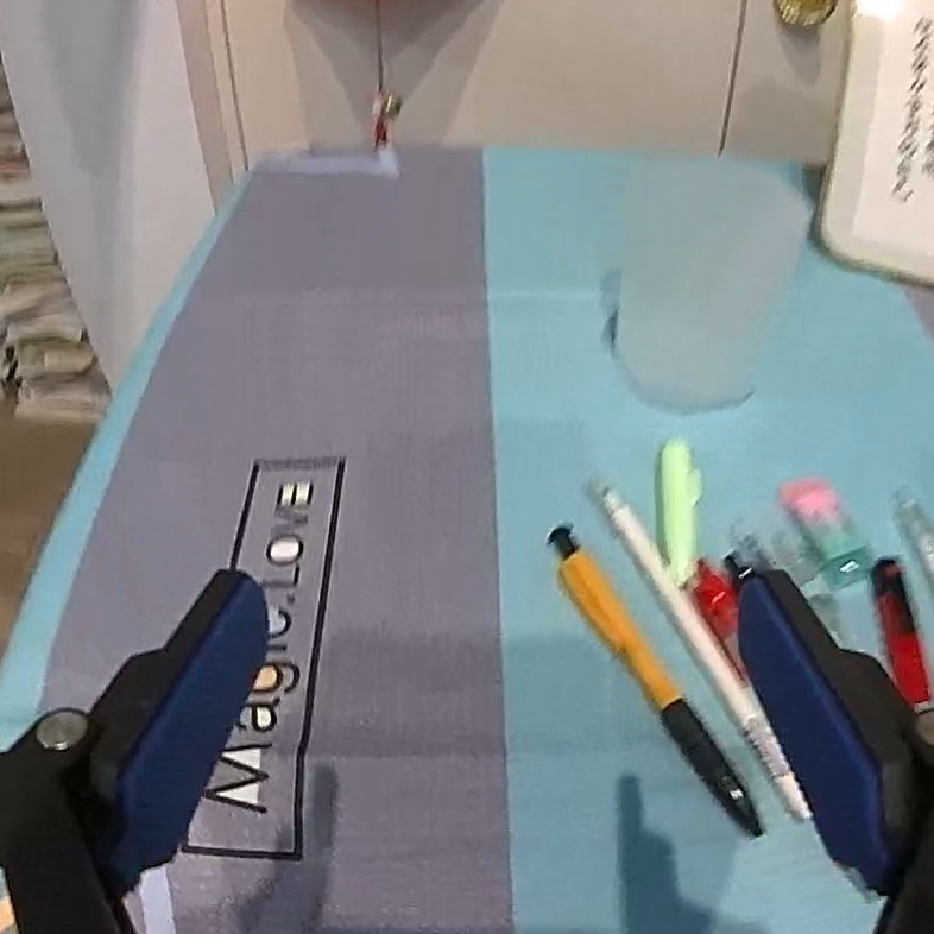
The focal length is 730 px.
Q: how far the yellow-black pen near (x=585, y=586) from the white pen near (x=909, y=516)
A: 148 mm or so.
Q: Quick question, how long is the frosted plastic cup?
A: I make the frosted plastic cup about 112 mm.
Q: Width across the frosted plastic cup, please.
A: My estimate is 70 mm.
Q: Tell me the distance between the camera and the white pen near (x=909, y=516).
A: It's about 276 mm away.
